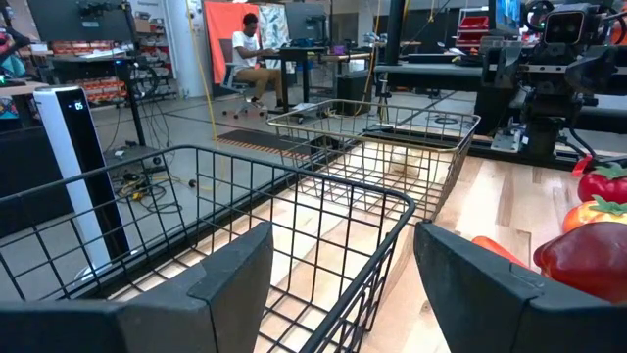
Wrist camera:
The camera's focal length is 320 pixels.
Q1. depth of the tomato seen at (598,211)
(Unit: centimetres) Roughly is fine. Say it as you would aloud.
A1. Thirty-four centimetres

Q2. Does aligning the hand with the tomato seen at (598,211) involve moving right?
A2. Yes

